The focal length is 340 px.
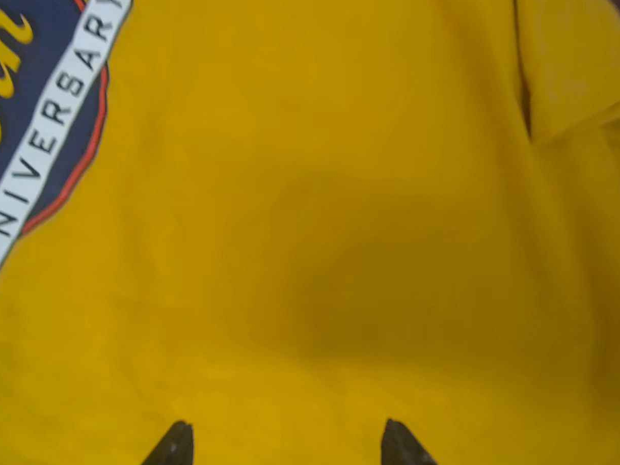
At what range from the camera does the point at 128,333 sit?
0.492 feet

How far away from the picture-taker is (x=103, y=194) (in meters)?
0.155

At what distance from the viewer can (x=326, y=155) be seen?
0.178m

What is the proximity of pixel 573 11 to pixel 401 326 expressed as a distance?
188mm

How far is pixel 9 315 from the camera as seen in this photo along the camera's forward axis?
142 millimetres

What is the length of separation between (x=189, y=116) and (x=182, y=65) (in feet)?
0.083

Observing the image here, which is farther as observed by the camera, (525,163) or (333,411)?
(525,163)

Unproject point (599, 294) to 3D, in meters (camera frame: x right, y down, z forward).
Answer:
(0.151, 0.031, 0.193)

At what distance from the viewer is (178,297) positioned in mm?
156

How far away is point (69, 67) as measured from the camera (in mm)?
159

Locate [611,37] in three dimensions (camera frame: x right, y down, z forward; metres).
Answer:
(0.161, -0.098, 0.202)

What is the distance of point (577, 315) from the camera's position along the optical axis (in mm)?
191

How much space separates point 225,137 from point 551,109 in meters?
0.172

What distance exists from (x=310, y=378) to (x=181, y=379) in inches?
2.35

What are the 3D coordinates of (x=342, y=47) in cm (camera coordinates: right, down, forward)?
(1.6, -9.1, 18.6)

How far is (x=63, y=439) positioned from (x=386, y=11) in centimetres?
25.1

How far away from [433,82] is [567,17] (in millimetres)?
83

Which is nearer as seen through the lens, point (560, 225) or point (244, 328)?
point (244, 328)

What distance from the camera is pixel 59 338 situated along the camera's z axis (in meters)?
0.144

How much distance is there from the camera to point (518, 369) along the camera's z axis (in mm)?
182

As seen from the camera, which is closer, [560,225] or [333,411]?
[333,411]
